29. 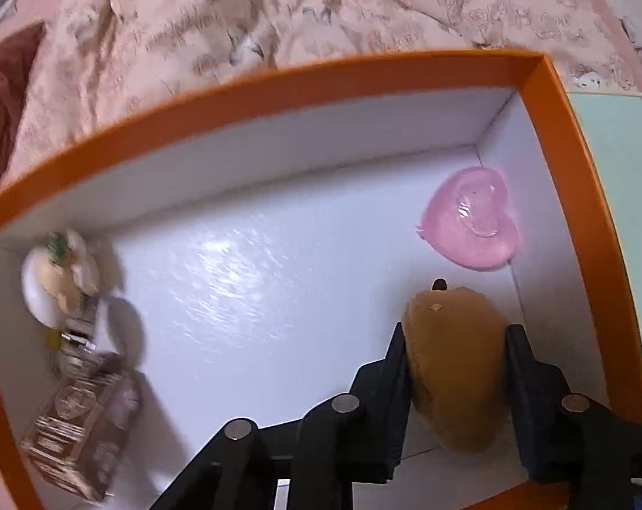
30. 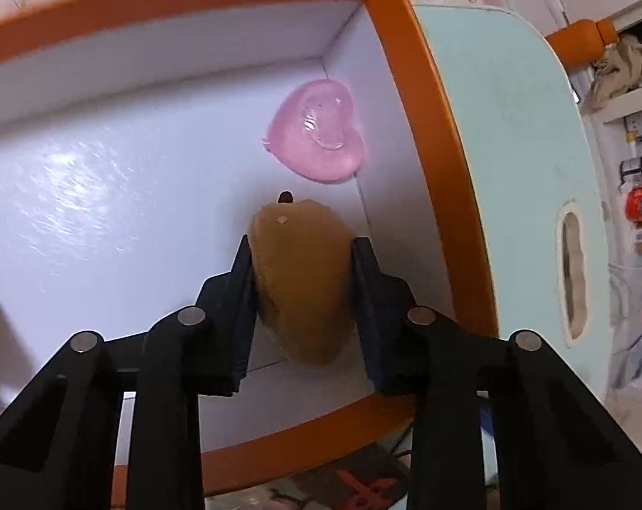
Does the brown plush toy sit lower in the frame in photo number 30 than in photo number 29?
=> no
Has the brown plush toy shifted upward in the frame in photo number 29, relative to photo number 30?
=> no
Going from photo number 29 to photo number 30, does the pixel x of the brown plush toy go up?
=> no
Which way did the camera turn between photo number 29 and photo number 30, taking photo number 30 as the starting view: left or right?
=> left
